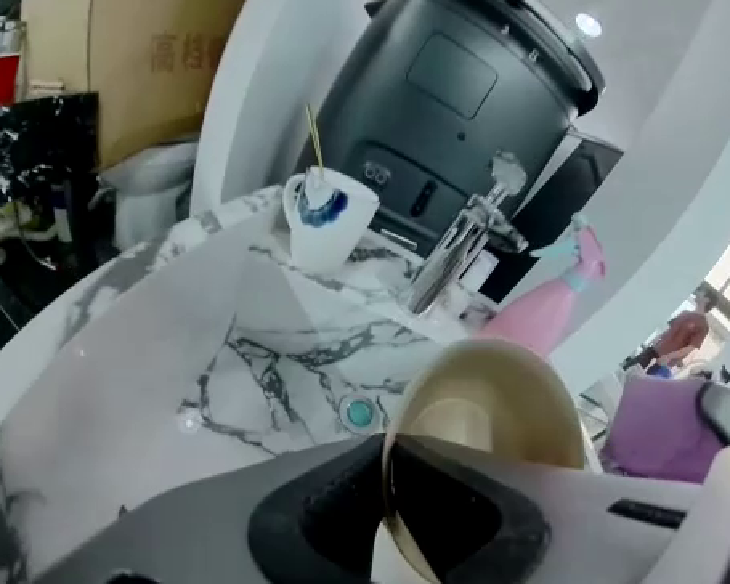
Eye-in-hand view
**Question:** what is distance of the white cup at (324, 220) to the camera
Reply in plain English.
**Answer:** 217 millimetres from the camera.

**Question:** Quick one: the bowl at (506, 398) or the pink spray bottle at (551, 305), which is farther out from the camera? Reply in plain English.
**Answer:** I think the pink spray bottle.

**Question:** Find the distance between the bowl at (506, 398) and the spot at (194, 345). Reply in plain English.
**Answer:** Roughly 271 millimetres in a straight line.

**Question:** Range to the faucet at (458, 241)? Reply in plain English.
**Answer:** It's roughly 237 millimetres from the lens.

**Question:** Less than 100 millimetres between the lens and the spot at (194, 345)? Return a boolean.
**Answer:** False

